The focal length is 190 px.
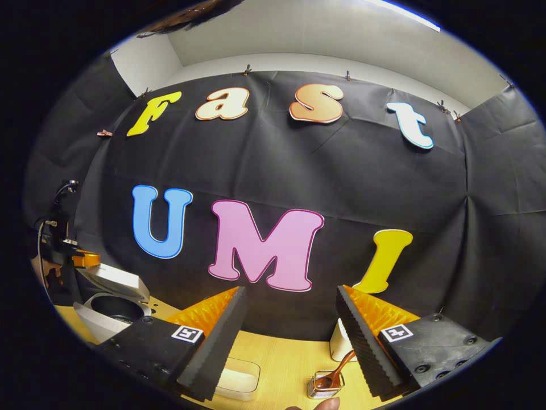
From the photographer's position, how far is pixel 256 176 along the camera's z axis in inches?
22.03

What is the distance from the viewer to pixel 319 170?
550 millimetres

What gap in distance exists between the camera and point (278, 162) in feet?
1.842

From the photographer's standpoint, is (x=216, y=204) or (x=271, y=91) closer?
(x=216, y=204)

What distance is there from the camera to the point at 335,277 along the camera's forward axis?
53.6 cm

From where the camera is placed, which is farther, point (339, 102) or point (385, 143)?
point (339, 102)

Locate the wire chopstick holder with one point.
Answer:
(322, 385)

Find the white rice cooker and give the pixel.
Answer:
[101,318]

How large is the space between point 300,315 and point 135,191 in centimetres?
83.9

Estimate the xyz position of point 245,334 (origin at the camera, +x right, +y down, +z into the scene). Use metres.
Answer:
(-0.131, 0.628, 0.592)

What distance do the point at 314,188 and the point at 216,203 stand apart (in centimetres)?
30.8

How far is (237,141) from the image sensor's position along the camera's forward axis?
0.585 metres

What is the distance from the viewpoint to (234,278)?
550mm

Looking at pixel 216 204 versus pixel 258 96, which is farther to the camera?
pixel 258 96

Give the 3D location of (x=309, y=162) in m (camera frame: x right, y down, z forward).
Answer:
(0.113, -0.153, 0.557)

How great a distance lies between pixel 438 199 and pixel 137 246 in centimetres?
121.7

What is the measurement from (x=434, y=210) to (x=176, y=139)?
104.2 centimetres

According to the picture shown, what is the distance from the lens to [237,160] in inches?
22.57

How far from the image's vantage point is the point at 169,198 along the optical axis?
1.875ft
